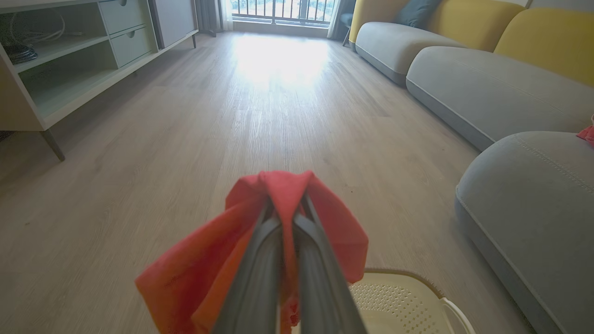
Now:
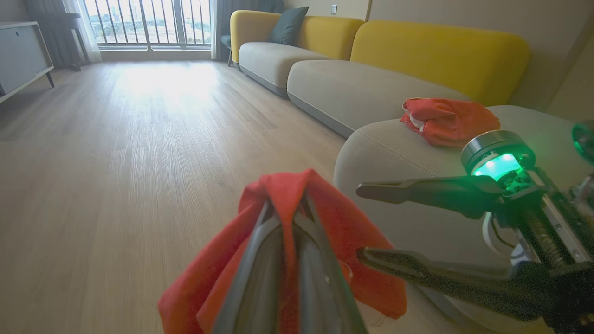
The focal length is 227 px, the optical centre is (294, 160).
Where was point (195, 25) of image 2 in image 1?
[317, 2]
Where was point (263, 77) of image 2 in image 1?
[381, 60]
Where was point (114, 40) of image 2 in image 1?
[246, 11]
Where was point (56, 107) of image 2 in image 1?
[198, 65]
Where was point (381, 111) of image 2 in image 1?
[536, 119]
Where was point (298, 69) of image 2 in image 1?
[428, 55]
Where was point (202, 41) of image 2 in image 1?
[322, 18]
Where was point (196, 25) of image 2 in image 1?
[318, 1]
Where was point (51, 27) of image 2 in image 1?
out of view
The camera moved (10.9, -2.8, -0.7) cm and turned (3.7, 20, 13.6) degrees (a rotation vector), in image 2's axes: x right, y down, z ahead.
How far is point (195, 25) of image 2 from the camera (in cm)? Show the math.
Same point in image 1: (317, 2)
Lens distortion: small
With the camera's turn undone = (317, 2) rotated by (-3.7, -20, -13.6) degrees = (201, 24)
Shift in x = 201 - 195 = 6 px, too small to triangulate
Depth by eye: about 338.1 cm
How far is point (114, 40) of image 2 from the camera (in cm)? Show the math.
Same point in image 1: (246, 11)
Lens distortion: too large to triangulate
Depth by eye: about 286.4 cm
